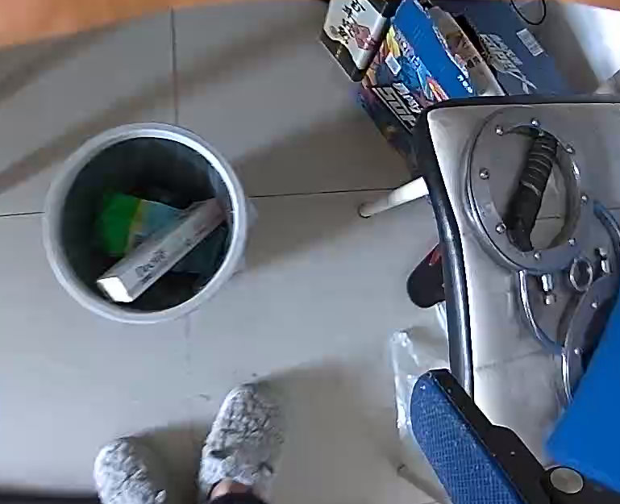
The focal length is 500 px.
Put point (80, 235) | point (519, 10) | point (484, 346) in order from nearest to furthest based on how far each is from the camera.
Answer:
point (484, 346) → point (80, 235) → point (519, 10)

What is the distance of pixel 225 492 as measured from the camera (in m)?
0.717

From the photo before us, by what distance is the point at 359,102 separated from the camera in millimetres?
915

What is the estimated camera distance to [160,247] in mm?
584

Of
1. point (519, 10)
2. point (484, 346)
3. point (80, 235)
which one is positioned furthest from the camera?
point (519, 10)

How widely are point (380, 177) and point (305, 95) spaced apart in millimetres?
209

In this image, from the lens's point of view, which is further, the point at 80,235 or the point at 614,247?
the point at 80,235

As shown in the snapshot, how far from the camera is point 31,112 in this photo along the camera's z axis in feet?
2.712

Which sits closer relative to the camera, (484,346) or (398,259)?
(484,346)

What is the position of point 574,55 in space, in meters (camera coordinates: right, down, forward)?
(0.486, -0.329, 0.740)

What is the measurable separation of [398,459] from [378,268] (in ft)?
1.163

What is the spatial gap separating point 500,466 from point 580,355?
44.4 centimetres

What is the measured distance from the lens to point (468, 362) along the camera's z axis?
0.445 meters

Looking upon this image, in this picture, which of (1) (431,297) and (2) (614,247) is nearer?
(2) (614,247)

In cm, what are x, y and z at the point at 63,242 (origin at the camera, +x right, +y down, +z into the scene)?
(-30.7, -1.1, 56.7)

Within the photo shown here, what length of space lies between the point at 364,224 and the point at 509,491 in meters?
0.828

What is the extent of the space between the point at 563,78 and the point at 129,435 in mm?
935

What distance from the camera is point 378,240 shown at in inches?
35.17

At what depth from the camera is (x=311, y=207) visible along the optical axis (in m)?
0.883

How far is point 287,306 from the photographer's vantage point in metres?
0.857

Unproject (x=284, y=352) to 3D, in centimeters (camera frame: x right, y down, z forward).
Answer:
(-4.1, 17.4, 84.8)

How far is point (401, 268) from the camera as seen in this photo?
894 mm

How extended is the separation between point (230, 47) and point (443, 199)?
62.4cm
